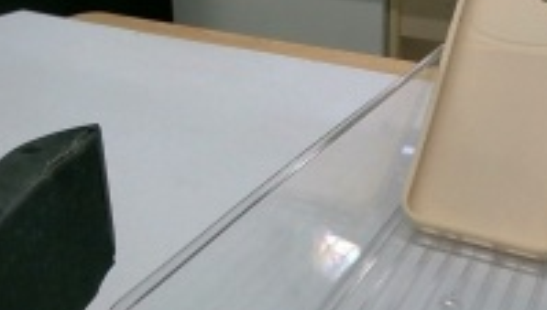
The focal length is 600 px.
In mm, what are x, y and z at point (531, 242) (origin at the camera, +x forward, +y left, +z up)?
(260, -116, -39)

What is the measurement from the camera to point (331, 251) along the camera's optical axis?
9.74 inches

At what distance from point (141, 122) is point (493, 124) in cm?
24.4

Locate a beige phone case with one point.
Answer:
[512,105]

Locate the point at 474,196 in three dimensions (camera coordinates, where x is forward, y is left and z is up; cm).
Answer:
(27.6, -9.5, -2.0)

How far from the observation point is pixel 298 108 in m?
0.433

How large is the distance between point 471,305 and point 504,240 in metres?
0.041

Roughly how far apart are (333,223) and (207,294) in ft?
0.261

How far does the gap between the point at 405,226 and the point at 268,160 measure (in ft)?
0.342

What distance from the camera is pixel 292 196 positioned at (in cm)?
20.9

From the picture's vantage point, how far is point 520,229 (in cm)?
26.4

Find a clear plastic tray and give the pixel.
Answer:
[303, 308]

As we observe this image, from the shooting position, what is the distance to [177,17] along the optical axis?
1.971 m

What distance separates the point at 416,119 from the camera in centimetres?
30.7

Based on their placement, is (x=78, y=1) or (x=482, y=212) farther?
(x=78, y=1)

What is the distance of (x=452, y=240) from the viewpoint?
0.909 ft

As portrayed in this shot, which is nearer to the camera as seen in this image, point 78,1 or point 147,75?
point 147,75

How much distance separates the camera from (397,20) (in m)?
1.568

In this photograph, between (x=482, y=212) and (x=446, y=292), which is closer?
(x=446, y=292)
